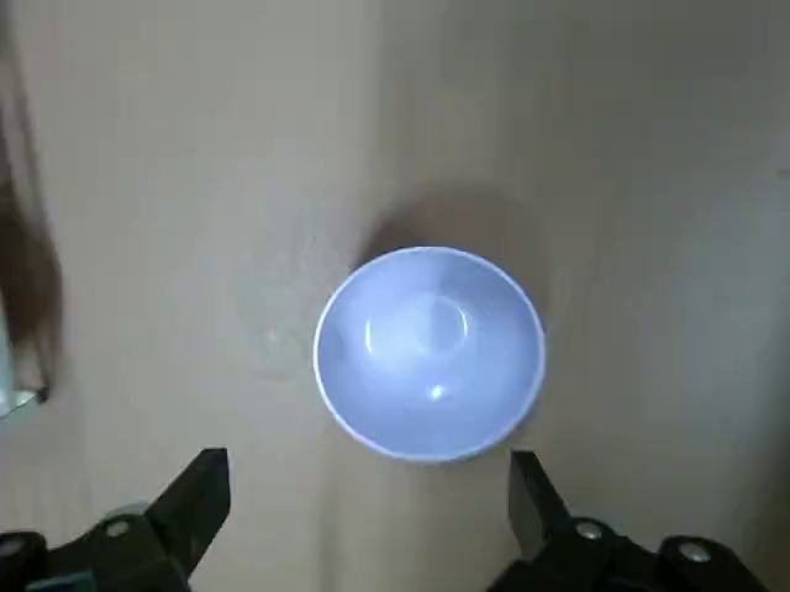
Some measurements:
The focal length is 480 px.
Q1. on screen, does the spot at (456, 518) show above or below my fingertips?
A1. Below

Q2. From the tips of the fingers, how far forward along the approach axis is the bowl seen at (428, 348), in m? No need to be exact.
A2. 0.17 meters

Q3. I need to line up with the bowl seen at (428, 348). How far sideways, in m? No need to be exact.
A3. Right by 0.03 meters

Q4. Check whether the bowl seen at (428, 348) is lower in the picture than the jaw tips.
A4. No

